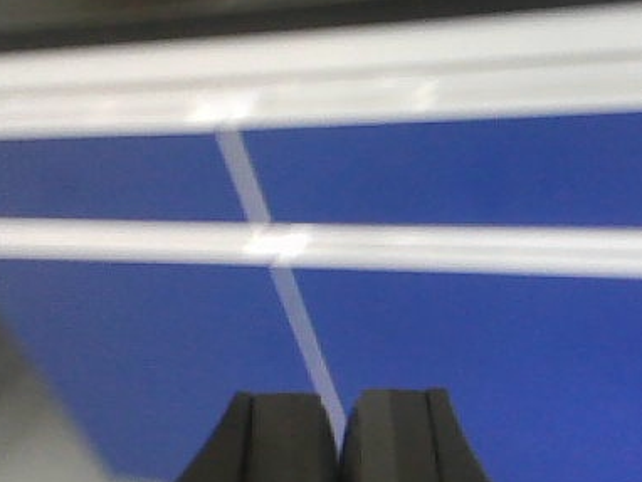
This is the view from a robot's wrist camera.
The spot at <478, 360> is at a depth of 30.1 inches.
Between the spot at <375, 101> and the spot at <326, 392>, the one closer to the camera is the spot at <375, 101>.
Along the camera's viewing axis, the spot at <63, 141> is 29.4 inches out.
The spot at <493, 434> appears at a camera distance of 32.7 inches.
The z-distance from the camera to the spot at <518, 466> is 33.6 inches.
